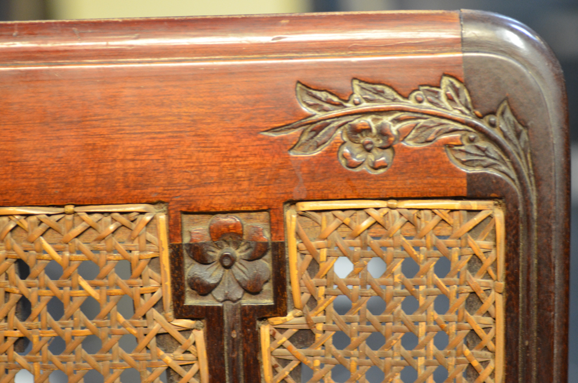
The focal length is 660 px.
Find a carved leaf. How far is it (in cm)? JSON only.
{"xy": [432, 131], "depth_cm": 25.0}
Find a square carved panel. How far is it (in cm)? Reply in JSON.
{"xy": [226, 258], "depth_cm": 25.6}
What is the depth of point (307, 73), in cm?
25.0
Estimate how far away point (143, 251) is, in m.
0.255
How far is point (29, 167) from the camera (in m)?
0.253
